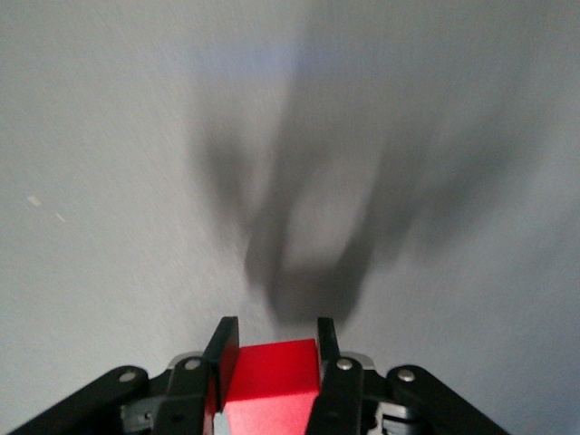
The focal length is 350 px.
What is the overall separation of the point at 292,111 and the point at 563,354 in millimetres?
190

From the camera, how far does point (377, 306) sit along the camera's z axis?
0.570 feet

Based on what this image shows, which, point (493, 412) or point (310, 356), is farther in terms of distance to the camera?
point (493, 412)

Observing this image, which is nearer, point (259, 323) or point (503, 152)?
point (503, 152)

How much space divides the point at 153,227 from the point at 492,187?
14.6cm

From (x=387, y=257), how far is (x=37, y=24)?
0.532 feet

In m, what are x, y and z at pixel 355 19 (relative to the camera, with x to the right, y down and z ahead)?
(0.021, -0.068, 0.118)

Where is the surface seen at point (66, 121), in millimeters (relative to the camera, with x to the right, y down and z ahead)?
(-87, -38, 135)

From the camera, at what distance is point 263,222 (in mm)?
154

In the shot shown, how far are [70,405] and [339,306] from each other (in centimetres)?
11.6

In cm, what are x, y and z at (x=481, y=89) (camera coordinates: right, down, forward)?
(6.9, -4.7, 12.7)

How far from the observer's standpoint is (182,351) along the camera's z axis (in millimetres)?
190

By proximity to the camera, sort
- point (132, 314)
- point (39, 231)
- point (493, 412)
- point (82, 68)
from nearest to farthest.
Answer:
1. point (82, 68)
2. point (39, 231)
3. point (132, 314)
4. point (493, 412)

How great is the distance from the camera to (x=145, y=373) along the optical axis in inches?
4.54

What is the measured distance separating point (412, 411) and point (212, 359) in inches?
2.66

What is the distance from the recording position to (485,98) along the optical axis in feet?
0.422

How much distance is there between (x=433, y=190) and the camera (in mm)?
146

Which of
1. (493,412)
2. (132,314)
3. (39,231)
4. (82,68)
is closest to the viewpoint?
(82,68)

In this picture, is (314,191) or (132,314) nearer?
(314,191)

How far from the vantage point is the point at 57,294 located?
0.567ft

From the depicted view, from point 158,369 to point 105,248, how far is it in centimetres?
8.0

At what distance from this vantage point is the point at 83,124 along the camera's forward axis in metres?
0.135

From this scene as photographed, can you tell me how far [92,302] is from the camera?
6.90 inches
